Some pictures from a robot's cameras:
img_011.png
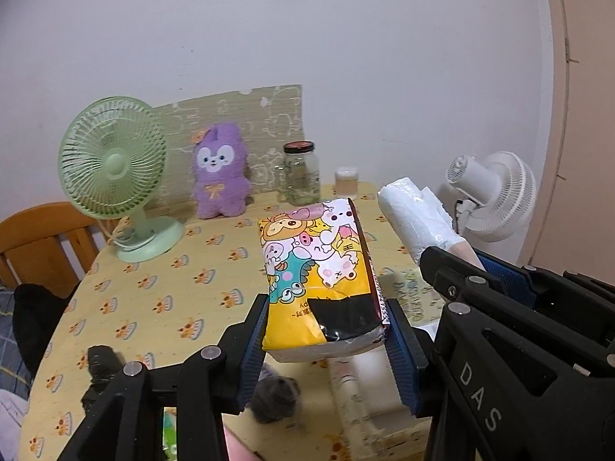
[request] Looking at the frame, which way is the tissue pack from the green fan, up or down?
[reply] down
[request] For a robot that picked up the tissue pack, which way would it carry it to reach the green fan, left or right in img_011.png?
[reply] left
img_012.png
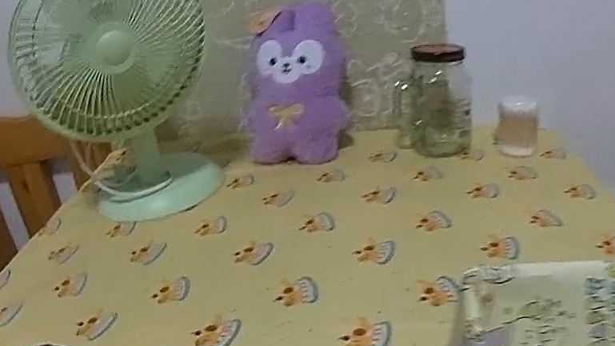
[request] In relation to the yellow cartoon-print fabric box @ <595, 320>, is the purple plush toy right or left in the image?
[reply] left
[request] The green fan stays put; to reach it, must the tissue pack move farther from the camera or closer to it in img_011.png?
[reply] farther
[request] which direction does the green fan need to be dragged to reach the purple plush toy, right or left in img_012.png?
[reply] right
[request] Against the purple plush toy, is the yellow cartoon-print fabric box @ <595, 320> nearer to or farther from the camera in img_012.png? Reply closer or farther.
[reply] closer
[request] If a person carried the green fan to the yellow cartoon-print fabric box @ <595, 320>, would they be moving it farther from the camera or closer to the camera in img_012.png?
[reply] closer
